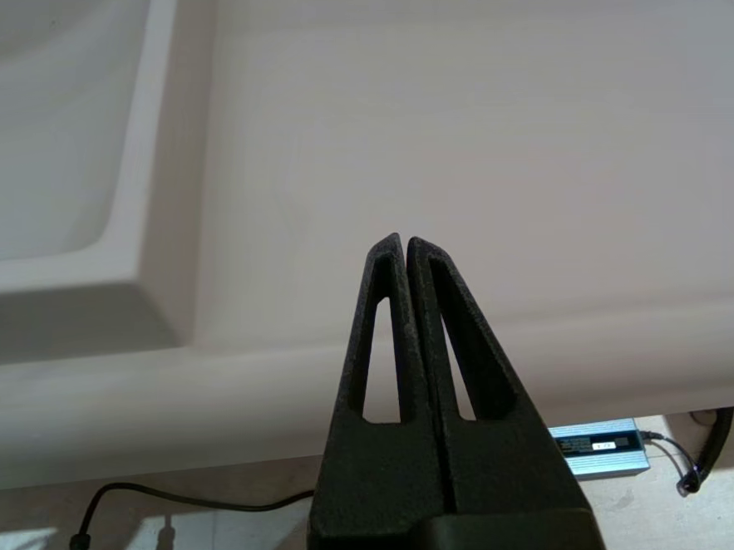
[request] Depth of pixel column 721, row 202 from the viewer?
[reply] I'd say 278 mm.
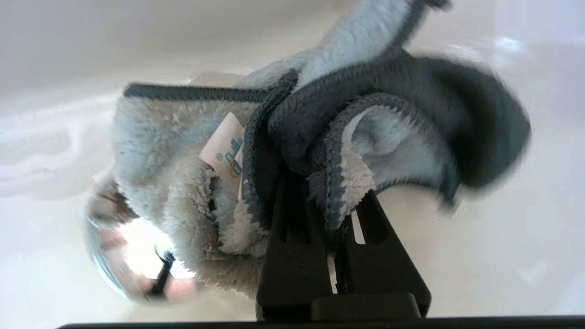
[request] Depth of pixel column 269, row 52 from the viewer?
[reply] I'd say 153 mm.
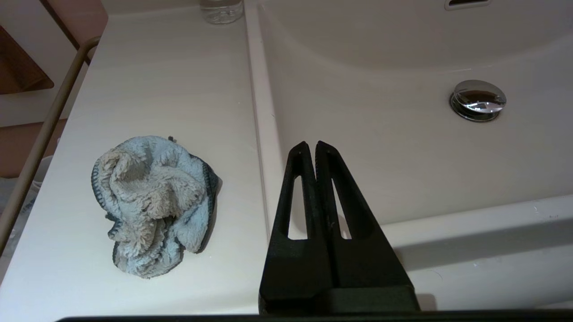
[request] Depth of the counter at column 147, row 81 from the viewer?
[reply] I'd say 388 mm.
